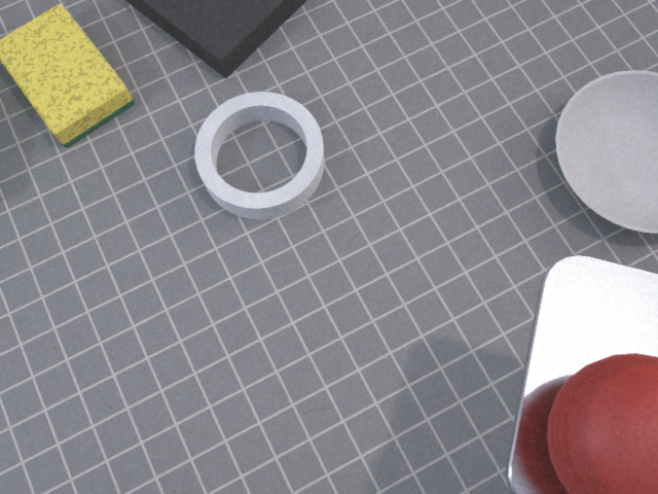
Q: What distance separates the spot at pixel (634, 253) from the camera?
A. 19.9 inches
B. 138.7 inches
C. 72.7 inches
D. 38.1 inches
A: A
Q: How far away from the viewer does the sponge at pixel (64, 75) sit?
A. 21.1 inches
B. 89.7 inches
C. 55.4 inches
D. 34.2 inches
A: A
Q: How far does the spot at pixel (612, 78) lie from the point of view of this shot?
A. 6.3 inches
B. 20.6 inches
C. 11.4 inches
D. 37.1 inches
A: B
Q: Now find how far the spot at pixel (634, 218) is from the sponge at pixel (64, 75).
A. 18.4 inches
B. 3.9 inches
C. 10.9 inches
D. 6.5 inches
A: A
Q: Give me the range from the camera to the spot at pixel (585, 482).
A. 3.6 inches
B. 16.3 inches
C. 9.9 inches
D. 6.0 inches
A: C
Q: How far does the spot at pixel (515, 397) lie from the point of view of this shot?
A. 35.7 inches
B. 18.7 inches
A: B
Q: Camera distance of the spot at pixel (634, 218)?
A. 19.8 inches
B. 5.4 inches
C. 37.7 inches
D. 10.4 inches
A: A
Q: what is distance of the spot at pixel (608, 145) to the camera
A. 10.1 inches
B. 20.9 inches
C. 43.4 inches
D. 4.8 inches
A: B
